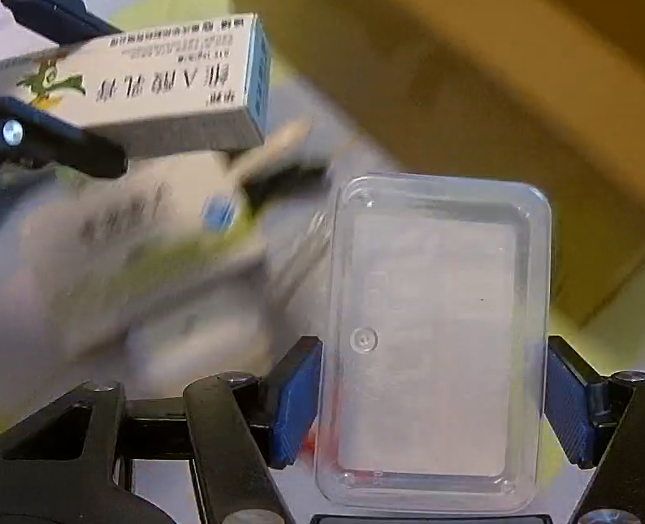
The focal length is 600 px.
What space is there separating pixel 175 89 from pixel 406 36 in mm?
125

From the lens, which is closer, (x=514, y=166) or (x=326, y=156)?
(x=514, y=166)

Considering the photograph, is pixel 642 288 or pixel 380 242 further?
pixel 642 288

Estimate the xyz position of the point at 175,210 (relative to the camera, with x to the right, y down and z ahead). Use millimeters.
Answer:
(-75, -25, 302)

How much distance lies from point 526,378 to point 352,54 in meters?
0.243

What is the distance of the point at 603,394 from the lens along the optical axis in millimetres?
95

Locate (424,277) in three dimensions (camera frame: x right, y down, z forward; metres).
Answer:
(0.023, 0.004, 0.136)

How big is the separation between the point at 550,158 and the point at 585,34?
24.1 cm

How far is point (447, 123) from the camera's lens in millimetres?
290

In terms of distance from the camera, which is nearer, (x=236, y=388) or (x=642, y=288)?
(x=236, y=388)

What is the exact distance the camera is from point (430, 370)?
0.132 m

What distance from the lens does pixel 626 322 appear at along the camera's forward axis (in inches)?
12.64

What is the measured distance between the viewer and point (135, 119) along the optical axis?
0.201 meters

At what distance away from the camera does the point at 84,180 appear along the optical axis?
0.985 feet

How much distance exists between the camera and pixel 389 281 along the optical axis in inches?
5.38

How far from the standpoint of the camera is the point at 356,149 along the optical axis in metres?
0.371

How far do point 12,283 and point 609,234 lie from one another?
0.319 meters

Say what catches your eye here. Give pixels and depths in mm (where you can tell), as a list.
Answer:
- blurred white-and-green box (149, 244): 298 mm
- clear tray (441, 333)
- ointment box (173, 81): 203 mm
